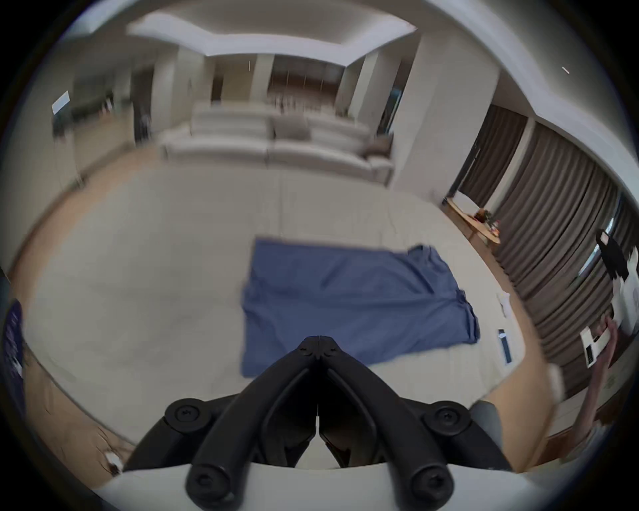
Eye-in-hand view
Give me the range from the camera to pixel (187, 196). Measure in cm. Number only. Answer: 57.0
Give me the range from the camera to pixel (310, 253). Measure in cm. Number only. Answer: 49.7
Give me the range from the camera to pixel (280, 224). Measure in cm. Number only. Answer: 55.8
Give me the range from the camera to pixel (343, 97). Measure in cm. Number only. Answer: 412.2
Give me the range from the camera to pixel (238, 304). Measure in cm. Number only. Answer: 34.5
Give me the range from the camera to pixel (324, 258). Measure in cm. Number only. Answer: 49.6
